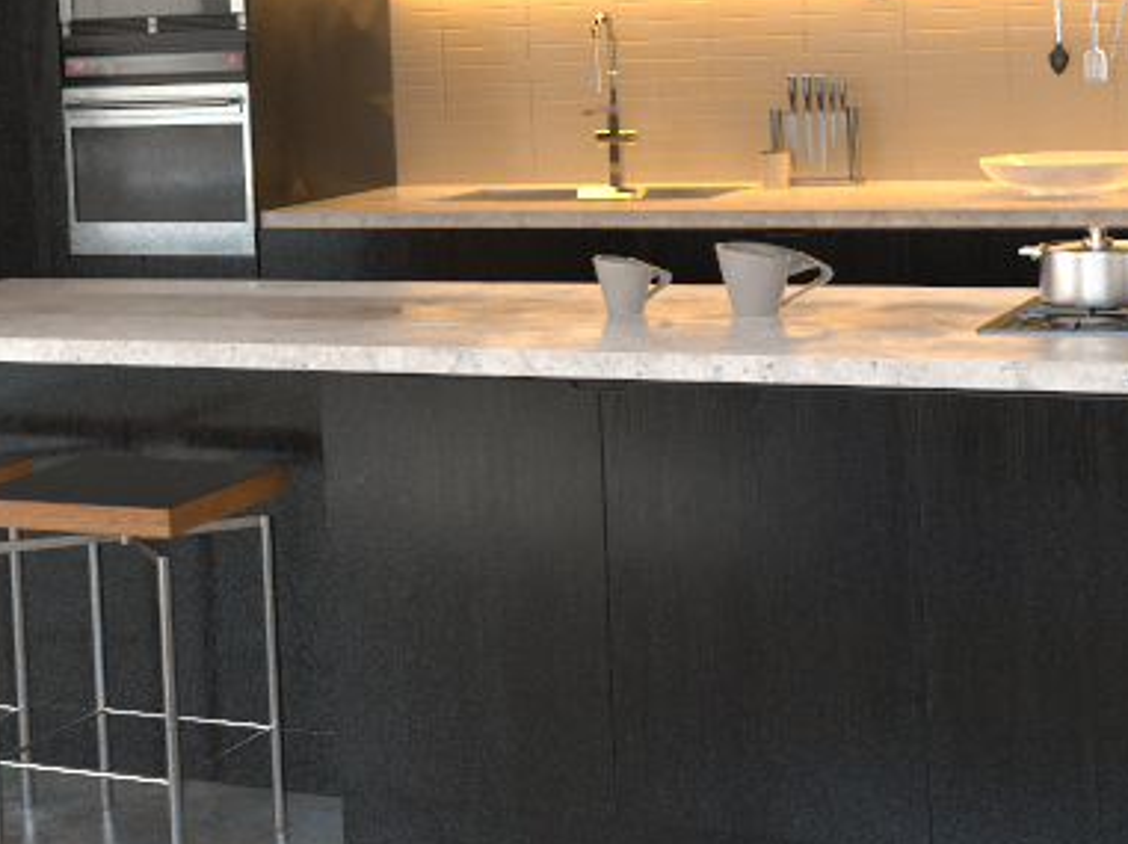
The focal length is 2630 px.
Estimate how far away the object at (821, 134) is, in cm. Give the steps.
Opposite edges: (818, 73), (819, 180)
True size ~ 32.9 cm
Size in pixels = sqrt((819 - 818)**2 + (180 - 73)**2) = 107 px
Distance = focal length * true size / size in pixels = 2630 * 32.9 / 107 = 808.7 cm
